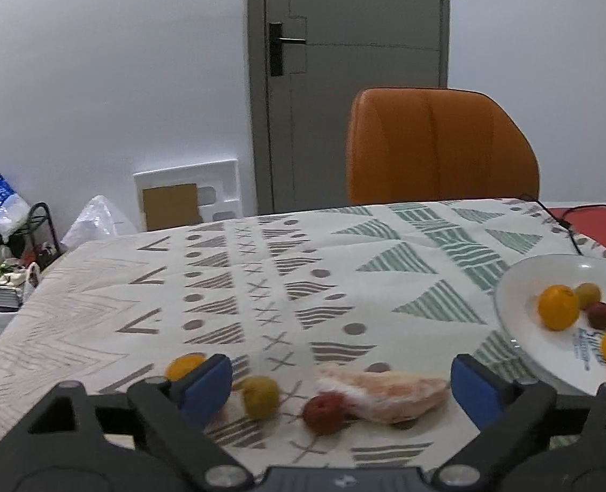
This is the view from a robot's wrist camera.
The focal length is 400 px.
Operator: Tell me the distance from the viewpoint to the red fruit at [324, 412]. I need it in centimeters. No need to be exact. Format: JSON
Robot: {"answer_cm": 21}
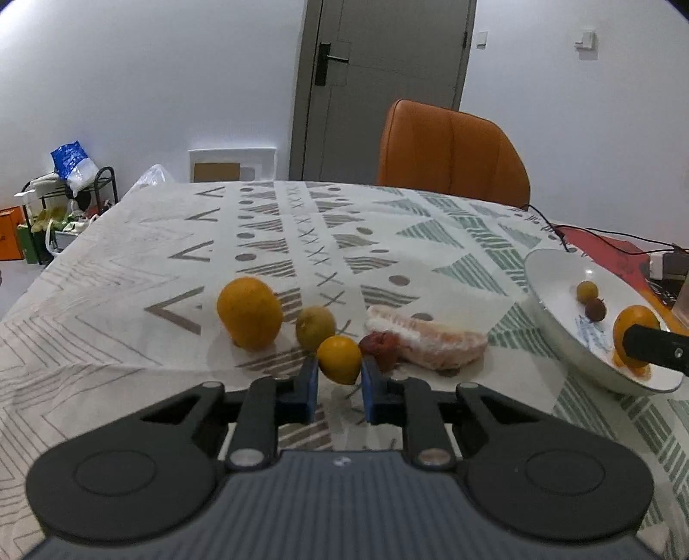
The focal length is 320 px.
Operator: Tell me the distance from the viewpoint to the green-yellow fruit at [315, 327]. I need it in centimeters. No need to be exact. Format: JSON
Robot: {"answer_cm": 18}
